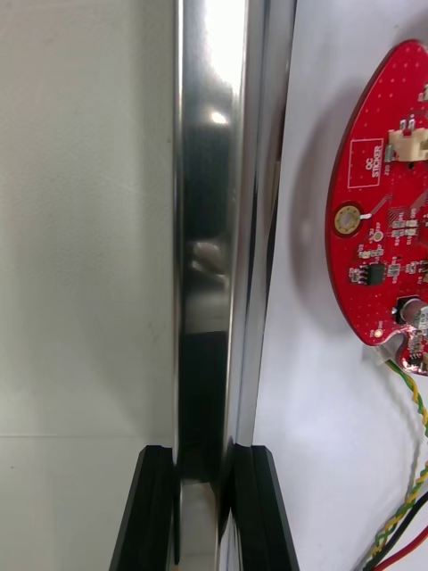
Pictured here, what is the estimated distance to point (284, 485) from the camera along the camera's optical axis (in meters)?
0.118

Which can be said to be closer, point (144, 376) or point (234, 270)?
point (234, 270)

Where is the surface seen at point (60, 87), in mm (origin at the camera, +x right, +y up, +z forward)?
(-33, 44, 77)

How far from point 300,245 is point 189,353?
4.1 centimetres

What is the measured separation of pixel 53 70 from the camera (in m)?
0.076

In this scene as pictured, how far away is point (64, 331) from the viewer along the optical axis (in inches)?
3.88

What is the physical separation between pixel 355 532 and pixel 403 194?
0.122m

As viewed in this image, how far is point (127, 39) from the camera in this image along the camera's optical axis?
2.94 inches

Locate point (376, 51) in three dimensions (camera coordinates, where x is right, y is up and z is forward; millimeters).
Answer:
(36, 50, 74)

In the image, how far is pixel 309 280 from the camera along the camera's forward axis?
9.3 cm

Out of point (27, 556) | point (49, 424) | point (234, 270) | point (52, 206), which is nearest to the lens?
point (234, 270)

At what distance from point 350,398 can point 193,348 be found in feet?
0.206

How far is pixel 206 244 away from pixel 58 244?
4.6cm

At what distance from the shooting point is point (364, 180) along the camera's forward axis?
0.234ft

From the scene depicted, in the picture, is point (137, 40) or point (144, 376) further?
point (144, 376)

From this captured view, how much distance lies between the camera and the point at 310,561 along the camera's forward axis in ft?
0.433

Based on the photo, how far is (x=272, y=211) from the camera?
0.284 ft
